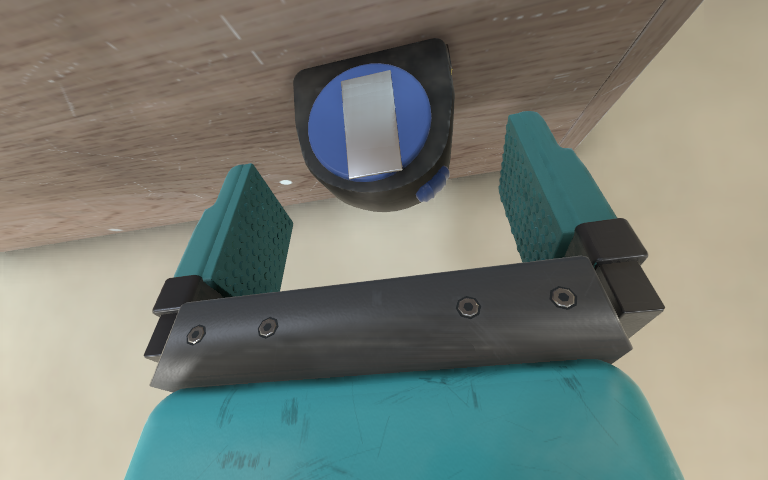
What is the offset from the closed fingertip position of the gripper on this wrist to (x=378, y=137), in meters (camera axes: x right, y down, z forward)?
(-0.002, -0.016, -0.002)

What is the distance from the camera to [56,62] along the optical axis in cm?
13.0

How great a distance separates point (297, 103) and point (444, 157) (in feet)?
0.23

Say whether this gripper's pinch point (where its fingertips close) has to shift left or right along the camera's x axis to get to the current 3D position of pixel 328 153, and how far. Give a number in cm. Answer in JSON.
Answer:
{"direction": "left", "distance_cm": 2.3}

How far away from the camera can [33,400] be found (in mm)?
346

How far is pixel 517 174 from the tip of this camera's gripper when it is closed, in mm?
51

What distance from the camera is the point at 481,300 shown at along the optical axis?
0.06 meters

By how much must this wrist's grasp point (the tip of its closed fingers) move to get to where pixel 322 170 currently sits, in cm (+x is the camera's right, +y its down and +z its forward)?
(-2.6, -0.4, 0.4)

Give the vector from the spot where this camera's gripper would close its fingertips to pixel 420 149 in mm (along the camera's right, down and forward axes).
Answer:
(15, -11, -4)

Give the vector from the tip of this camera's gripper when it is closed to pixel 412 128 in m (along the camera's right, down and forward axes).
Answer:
(0.012, -0.019, -0.004)

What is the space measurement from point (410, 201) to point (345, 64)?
0.07m

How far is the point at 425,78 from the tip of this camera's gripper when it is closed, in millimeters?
46

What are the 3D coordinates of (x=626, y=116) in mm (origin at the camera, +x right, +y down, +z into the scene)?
(218, -111, 281)

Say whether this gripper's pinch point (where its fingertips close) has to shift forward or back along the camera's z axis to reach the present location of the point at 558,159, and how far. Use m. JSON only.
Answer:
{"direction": "back", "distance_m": 0.040}

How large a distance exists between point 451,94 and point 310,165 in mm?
66

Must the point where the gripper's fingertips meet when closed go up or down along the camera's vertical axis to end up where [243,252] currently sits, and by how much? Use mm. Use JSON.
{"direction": "down", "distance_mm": 30}

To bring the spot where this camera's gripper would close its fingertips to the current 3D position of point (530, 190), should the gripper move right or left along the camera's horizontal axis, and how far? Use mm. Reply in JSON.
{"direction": "right", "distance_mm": 44}

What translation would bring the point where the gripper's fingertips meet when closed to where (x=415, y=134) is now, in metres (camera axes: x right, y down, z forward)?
(0.013, -0.016, -0.004)

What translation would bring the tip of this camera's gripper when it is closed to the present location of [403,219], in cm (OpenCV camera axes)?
(1.9, 0.6, 17.4)

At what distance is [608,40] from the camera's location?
0.15 meters
